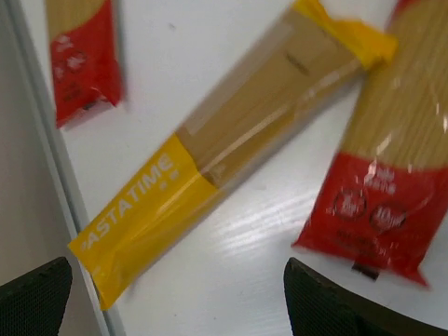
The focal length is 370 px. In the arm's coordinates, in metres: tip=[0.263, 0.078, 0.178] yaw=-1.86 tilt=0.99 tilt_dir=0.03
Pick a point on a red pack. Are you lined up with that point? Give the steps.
Red pack: pixel (416, 131)
Where the gripper would land if it went straight down: (270, 249)
Gap right in the image: about 0.100 m
Gap up in the image: about 0.077 m
Image right, in the arm's axes = (cos(yaw), sin(yaw)) = (cos(-1.86), sin(-1.86)) = (-0.285, -0.958)
Image up, in the arm's axes = (-sin(yaw), cos(yaw)) = (0.958, -0.285)
Move = gap right * image right + gap up * image up = 0.100 * (-0.285, -0.958) + 0.077 * (0.958, -0.285) = (0.045, -0.118) m
New position = tip + move = (0.263, 0.078) + (0.045, -0.118) = (0.308, -0.040) m
Distance to move = sqrt(0.045^2 + (-0.118)^2) = 0.126 m
Lined up (within 0.02 m)? 0.126 >= 0.02, so no
